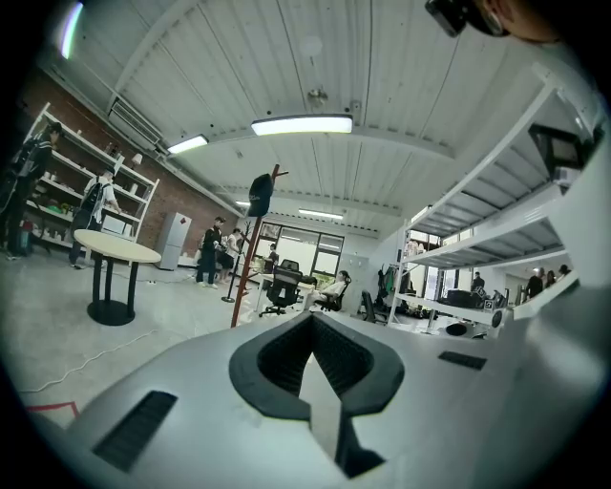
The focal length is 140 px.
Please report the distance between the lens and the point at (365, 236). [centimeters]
Around 448.2 centimeters.
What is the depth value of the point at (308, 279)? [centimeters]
302.4 centimeters.
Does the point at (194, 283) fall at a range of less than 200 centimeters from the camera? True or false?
false
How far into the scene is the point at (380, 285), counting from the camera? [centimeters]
Approximately 409.3 centimeters.
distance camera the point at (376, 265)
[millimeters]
4276 millimeters or so.
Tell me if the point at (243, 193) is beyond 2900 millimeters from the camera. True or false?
true
